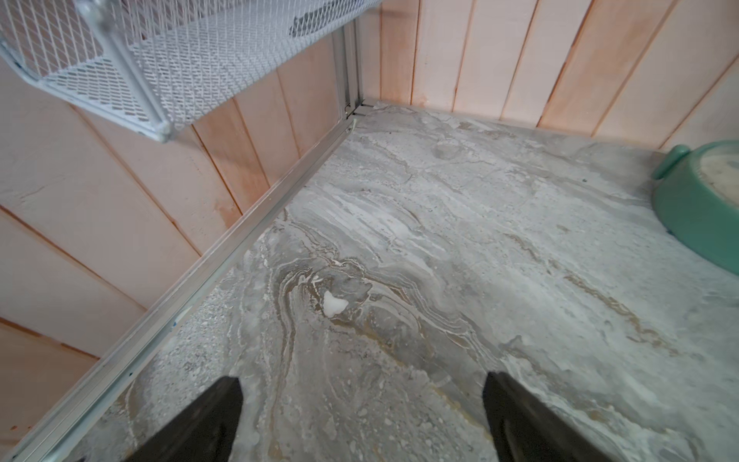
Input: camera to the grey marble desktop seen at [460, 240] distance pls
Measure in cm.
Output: approximately 23.4 cm
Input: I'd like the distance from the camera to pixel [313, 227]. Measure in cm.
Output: approximately 26.0 cm
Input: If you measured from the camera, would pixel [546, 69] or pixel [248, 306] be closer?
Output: pixel [248, 306]
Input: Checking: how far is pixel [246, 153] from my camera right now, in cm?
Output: approximately 27.3 cm
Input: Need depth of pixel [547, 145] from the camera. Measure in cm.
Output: approximately 31.1 cm
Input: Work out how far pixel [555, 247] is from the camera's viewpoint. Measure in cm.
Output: approximately 22.2 cm
